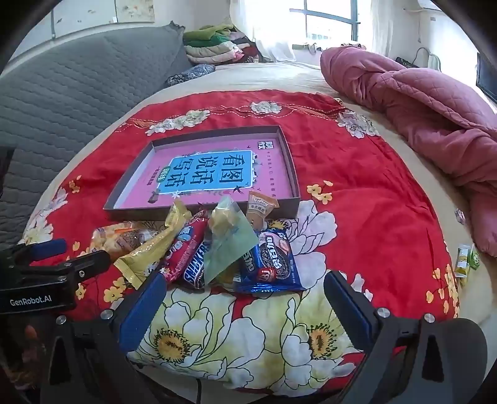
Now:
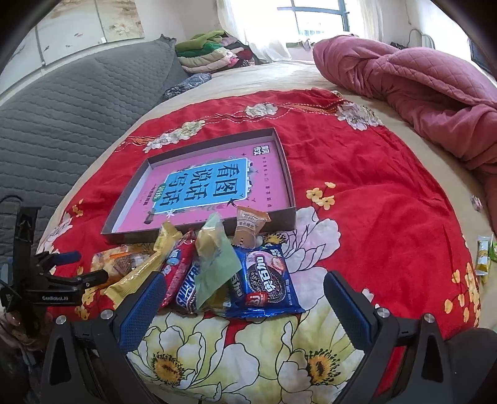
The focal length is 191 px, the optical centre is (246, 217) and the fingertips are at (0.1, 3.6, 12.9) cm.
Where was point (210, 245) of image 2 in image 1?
[224, 224]
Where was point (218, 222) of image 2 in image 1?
[232, 203]
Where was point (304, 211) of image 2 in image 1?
[304, 203]
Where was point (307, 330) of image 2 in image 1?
[308, 306]
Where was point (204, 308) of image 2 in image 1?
[213, 283]
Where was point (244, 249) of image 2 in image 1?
[254, 230]
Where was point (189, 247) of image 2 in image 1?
[201, 225]
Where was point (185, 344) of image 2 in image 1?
[192, 319]
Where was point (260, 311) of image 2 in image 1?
[268, 286]
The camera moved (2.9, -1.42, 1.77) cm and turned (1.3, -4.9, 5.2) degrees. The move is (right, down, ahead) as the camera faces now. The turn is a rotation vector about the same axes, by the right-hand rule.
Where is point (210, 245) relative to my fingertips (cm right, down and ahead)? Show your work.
Same point in image 1: (224, 224)
Lens distortion: small
Corrected for the turn = (224, 224) rotated by (-1.3, 4.9, -5.2) degrees = (241, 230)
Shift in x = 241 - 210 = 31 px
Pixels from centre = 241 - 246 = -5 px
Depth = (focal length * move right - pixels from centre * move ahead) / shift = (191 * 2.9 - (-5) * 1.77) / 31 = (553.9 - (-8.85)) / 31 = 562.75 / 31 = 18.2 cm
Right of the camera = (x - centre x) * depth / focal length = (210 - 246) * 18.2 / 191 = -3.4 cm
Down from the camera = (y - centre y) * depth / focal length = (245 - 217) * 18.2 / 191 = 2.7 cm
Offset = (right, down, depth) - fingertips = (-3.4, 2.7, 18.2) - (0.1, 3.6, 12.9) = (-3.5, -0.9, 5.3) cm
Between the fingers? no
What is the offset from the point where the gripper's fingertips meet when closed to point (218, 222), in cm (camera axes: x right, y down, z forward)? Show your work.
Same point in image 1: (232, 203)
Lens distortion: small
Corrected for the turn = (232, 203) rotated by (-1.3, 4.9, -5.2) degrees = (247, 208)
Shift in x = 247 - 218 = 29 px
Pixels from centre = 247 - 246 = 1 px
Depth = (focal length * move right - pixels from centre * move ahead) / shift = (191 * 2.9 - 1 * 1.77) / 29 = (553.9 - 1.77) / 29 = 552.13 / 29 = 19.0 cm
Right of the camera = (x - centre x) * depth / focal length = (218 - 246) * 19.0 / 191 = -2.8 cm
Down from the camera = (y - centre y) * depth / focal length = (222 - 217) * 19.0 / 191 = 0.5 cm
Offset = (right, down, depth) - fingertips = (-2.8, 0.5, 19.0) - (0.1, 3.6, 12.9) = (-2.9, -3.1, 6.1) cm
Between the fingers? no
